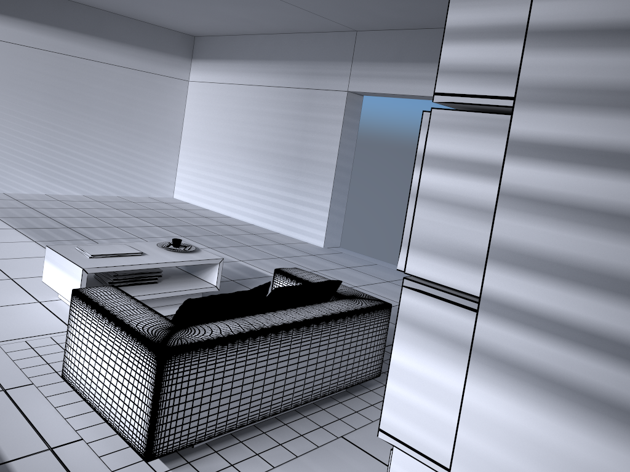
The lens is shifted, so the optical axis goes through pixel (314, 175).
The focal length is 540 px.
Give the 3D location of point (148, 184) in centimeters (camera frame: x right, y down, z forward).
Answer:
(-303, 15, 987)

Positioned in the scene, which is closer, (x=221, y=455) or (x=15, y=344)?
(x=221, y=455)

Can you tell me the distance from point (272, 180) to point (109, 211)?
245cm

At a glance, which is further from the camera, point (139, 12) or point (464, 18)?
point (139, 12)

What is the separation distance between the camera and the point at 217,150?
9440mm

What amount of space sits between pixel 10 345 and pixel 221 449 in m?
1.58

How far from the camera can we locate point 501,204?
38.6 inches

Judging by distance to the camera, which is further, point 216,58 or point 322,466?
point 216,58

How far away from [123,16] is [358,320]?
7.68 meters

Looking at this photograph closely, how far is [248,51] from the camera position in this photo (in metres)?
9.01

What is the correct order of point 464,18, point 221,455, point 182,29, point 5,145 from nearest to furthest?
point 464,18 < point 221,455 < point 5,145 < point 182,29

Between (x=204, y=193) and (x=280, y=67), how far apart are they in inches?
108

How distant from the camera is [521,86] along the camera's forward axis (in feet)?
3.18

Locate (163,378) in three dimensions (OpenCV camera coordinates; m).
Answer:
(-0.62, 0.83, 2.22)

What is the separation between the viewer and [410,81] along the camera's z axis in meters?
6.83

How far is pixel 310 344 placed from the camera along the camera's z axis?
9.42 ft

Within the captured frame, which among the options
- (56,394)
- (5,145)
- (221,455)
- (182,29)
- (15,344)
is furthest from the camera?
(182,29)

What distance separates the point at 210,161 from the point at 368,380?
6755 millimetres

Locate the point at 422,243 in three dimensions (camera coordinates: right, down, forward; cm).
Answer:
(26, 16, 130)

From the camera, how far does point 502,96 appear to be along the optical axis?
3.88 feet

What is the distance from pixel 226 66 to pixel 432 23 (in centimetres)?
417

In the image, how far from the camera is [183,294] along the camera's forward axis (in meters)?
4.32

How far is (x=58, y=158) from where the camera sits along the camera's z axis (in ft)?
28.4
